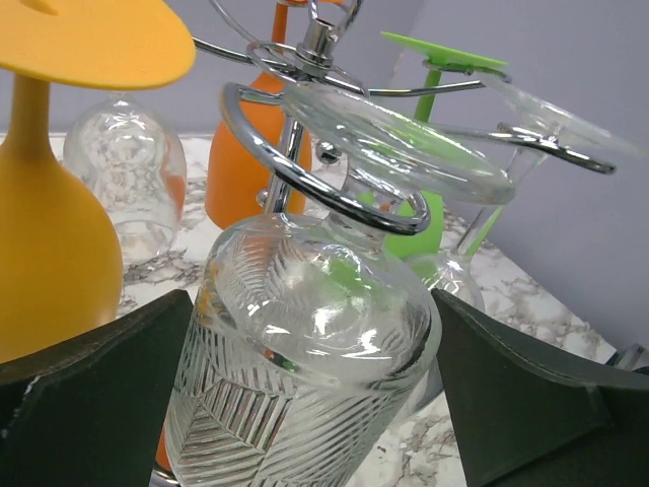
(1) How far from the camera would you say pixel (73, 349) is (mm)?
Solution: 90 millimeters or so.
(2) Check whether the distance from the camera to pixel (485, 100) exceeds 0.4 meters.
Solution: Yes
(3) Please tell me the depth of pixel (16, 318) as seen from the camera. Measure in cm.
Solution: Estimated at 14 centimeters.
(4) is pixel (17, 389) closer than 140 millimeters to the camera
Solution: Yes
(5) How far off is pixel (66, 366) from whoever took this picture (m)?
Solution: About 0.08 meters.
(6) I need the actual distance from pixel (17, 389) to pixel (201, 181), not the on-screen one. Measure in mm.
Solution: Estimated: 606 millimeters.
